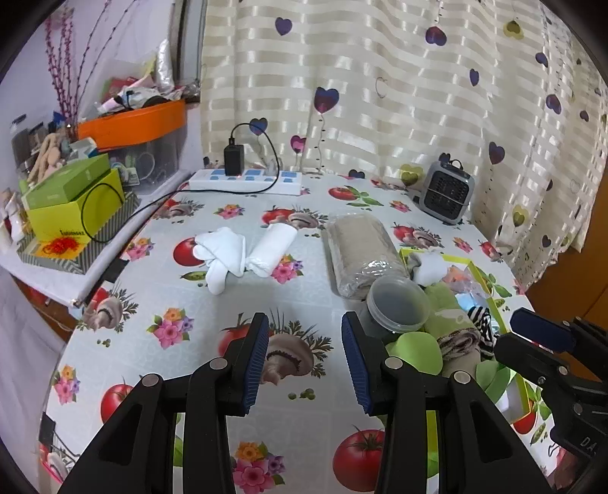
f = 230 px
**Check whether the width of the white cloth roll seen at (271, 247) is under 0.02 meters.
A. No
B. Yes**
A.

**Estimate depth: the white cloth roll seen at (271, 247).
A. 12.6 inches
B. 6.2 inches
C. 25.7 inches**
A.

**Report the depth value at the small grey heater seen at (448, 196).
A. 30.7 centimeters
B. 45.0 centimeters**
B.

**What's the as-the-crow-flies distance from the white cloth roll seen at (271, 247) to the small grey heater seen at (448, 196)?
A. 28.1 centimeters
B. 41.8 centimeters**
B.

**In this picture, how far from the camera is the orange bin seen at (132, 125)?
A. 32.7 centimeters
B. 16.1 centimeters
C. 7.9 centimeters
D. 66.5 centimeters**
A.

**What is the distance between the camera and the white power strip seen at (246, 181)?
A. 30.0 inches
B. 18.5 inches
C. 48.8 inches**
B.

